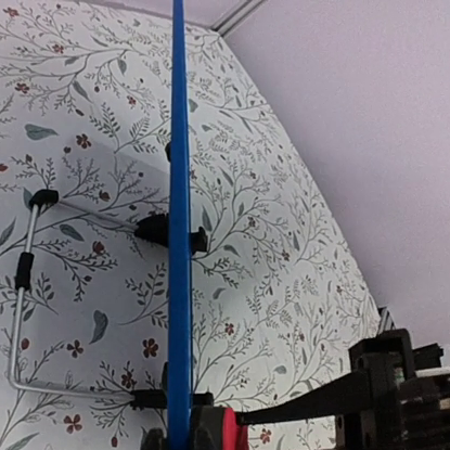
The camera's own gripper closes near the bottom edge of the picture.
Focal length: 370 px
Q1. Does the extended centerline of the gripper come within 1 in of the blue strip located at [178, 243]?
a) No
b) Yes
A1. a

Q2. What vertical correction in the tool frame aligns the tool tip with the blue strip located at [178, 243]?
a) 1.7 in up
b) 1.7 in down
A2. a

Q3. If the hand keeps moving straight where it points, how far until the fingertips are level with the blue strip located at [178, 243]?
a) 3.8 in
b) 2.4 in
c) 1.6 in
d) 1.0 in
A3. c

